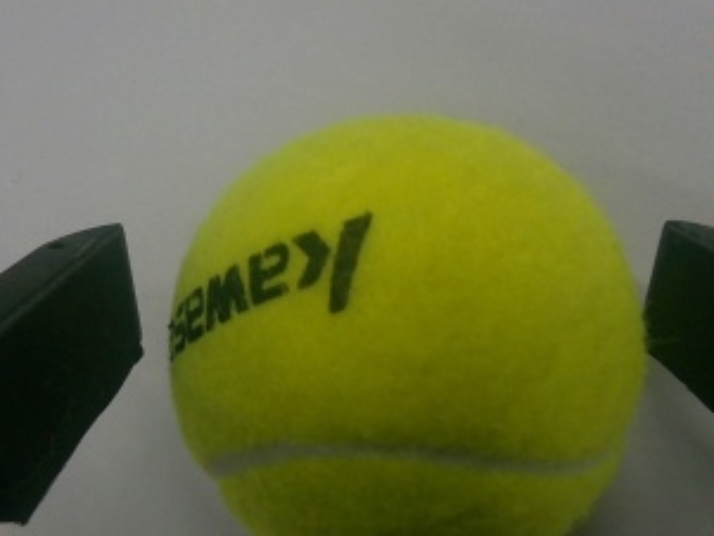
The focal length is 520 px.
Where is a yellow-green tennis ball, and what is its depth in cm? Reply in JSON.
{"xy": [406, 328], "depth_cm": 4.9}
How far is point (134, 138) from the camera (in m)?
0.144
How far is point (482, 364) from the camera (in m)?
0.049
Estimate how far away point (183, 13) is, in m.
0.154
